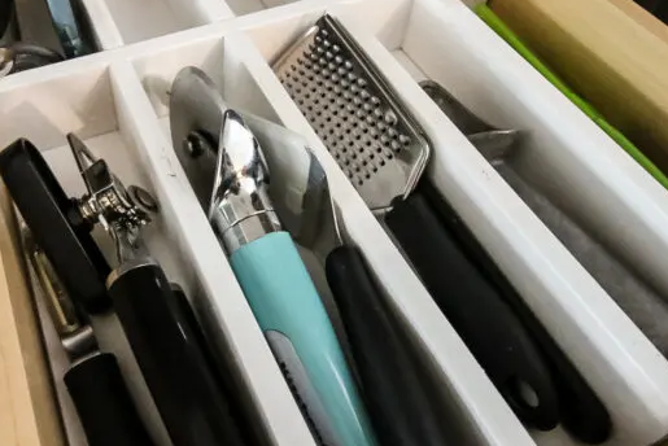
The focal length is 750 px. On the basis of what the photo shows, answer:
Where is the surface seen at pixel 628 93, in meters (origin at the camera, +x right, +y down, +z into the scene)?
(0.20, -0.09, 0.54)

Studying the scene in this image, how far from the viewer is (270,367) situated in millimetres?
380

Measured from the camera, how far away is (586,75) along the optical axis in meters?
0.57

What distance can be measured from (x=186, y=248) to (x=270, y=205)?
0.18 ft

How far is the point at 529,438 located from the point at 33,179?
0.30m

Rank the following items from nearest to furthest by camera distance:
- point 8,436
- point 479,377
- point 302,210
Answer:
point 8,436
point 479,377
point 302,210

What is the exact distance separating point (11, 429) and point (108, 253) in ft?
0.54

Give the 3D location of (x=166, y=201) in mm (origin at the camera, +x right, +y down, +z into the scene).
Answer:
(-99, -13, 437)

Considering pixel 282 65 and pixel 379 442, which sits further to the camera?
pixel 282 65

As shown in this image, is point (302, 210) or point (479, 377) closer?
point (479, 377)

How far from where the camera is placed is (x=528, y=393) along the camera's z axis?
42 centimetres

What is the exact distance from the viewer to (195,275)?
0.43 metres

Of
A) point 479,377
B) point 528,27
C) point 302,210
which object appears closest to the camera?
point 479,377

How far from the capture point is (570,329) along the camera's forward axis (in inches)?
16.9

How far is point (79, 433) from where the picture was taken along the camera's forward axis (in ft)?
1.34

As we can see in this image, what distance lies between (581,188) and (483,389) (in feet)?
0.55

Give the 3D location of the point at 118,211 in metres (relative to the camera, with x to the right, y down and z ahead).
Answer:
(-0.13, -0.01, 0.43)

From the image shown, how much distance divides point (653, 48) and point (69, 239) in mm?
386

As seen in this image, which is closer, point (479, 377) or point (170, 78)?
point (479, 377)

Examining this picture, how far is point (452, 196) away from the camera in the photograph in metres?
0.48

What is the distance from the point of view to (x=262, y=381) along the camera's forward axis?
0.38 metres

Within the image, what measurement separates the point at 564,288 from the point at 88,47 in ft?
1.20

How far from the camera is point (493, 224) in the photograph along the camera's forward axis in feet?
1.50
